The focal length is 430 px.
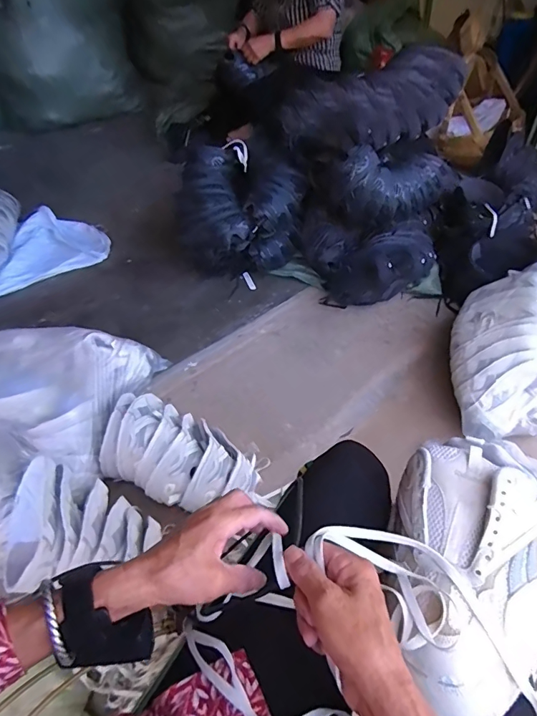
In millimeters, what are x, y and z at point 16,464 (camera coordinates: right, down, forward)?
(-447, 188, 758)

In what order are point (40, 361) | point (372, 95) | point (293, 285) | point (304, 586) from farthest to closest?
point (293, 285)
point (372, 95)
point (40, 361)
point (304, 586)

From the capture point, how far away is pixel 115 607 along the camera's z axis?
29.6 cm

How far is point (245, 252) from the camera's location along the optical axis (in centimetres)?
120.1

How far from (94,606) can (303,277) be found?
3.438ft

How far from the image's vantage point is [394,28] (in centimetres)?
217.5

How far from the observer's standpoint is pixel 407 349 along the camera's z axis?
105.0 cm

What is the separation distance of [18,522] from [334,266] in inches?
35.16

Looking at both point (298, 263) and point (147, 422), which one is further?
point (298, 263)

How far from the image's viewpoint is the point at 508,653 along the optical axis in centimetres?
32.3

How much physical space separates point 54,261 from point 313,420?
1114 mm

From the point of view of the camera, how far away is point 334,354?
42.18 inches

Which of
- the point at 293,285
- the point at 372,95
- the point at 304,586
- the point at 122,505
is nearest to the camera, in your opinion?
the point at 304,586

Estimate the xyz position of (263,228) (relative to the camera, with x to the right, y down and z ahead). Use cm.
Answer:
(-1.4, -34.6, 114.0)

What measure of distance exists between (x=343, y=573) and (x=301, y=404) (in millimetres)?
666

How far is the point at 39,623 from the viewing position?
0.945 ft

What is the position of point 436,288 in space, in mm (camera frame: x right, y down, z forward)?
(461, -192, 1175)

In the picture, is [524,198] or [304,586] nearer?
[304,586]

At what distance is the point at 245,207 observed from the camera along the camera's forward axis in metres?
1.120

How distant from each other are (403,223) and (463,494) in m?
1.006

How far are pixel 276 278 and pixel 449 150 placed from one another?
2.989ft

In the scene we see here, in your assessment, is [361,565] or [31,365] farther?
[31,365]

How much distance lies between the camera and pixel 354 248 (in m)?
1.160
